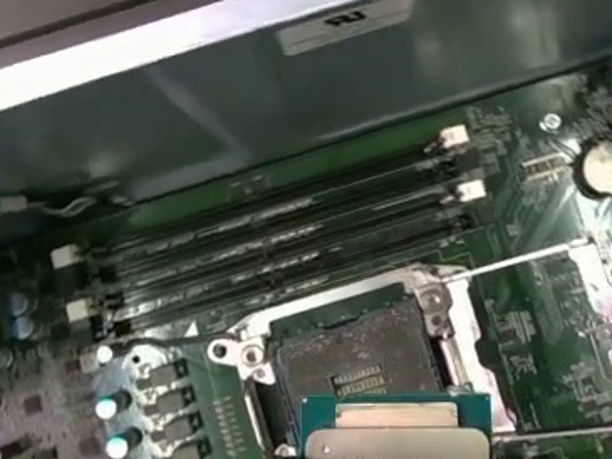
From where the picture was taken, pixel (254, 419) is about 9.6 inches away.
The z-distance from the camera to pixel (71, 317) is 9.6 inches.
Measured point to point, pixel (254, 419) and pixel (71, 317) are 2.9 inches apart.
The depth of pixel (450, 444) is 5.9 inches.
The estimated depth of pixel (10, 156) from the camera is 7.0 inches.
